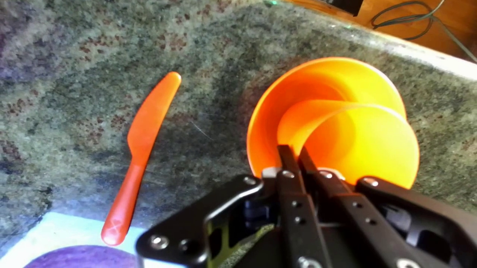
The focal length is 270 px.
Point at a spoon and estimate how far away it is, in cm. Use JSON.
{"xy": [143, 149], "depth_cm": 23.7}
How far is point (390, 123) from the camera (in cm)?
17.9
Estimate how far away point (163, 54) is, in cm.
21.9
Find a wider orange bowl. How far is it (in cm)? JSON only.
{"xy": [265, 123], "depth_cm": 22.9}
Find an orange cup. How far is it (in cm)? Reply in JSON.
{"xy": [372, 145], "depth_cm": 20.5}
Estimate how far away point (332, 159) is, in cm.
23.6
